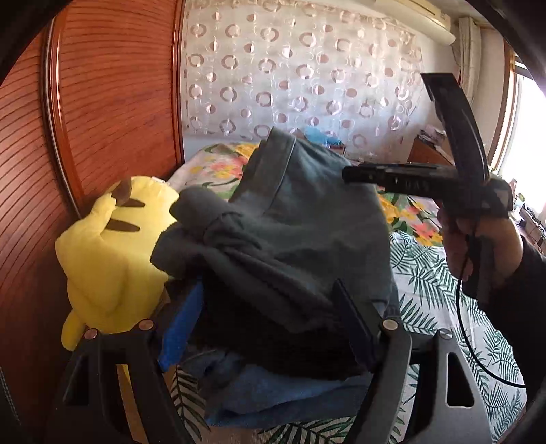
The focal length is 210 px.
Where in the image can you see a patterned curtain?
[307, 68]

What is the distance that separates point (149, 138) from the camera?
2.316 feet

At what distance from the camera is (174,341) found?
6.9cm

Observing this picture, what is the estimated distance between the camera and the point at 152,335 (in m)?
0.064

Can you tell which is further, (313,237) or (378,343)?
(313,237)

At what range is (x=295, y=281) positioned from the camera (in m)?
0.104

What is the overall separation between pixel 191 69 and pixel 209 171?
1362 mm

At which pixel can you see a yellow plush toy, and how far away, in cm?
(113, 246), 30.6 cm

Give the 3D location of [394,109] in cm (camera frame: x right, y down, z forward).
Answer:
(117.1, -110.7, 144.9)

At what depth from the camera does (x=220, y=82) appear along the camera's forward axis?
1482 millimetres

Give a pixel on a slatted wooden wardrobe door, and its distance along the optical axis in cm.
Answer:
[113,102], 42.7 cm

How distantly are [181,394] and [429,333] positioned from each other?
29.6cm

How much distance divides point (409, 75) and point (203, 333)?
227.9 centimetres

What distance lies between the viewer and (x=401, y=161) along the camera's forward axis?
5.756ft

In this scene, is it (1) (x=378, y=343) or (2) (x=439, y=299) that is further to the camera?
(2) (x=439, y=299)

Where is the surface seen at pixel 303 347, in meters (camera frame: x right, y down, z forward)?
(0.020, 0.064, 0.102)

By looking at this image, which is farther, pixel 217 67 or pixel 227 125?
pixel 227 125

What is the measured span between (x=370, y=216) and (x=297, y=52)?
6.043 feet

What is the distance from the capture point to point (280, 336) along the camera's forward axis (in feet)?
0.343

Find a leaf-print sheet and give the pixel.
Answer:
(437, 290)

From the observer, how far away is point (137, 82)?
1.653 ft
